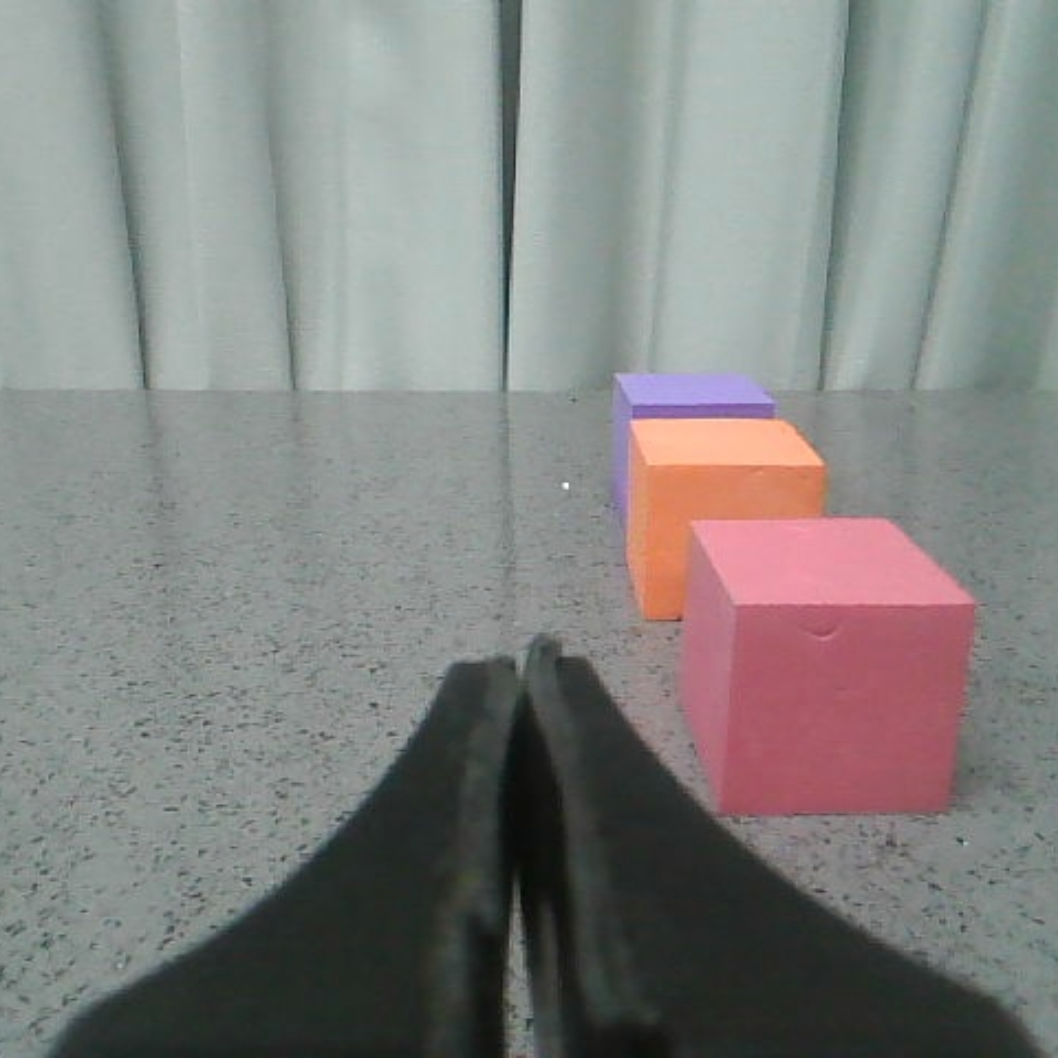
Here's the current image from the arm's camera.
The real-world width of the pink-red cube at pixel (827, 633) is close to 8.0 cm.
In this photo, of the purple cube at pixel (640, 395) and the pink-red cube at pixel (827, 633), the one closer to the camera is the pink-red cube.
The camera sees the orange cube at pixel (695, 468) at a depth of 37.3 cm.
